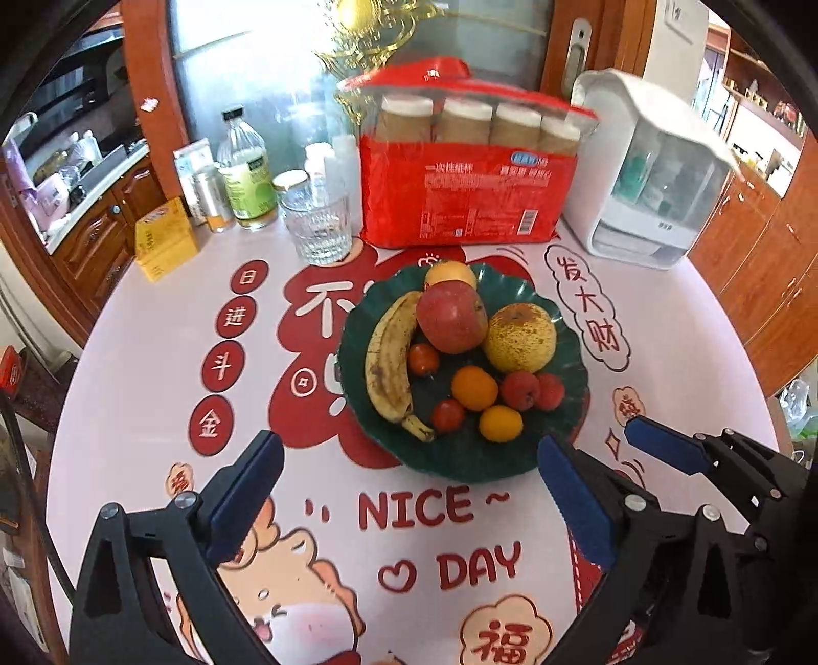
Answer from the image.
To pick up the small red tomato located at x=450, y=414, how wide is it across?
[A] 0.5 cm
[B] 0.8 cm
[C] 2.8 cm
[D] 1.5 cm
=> C
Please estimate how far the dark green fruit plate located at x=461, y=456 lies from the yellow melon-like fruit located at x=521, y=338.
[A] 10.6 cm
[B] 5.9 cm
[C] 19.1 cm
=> A
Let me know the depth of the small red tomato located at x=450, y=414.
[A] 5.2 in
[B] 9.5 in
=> B
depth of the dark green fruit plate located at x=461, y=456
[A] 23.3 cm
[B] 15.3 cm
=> A
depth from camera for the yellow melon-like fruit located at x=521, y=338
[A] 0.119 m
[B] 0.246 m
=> B
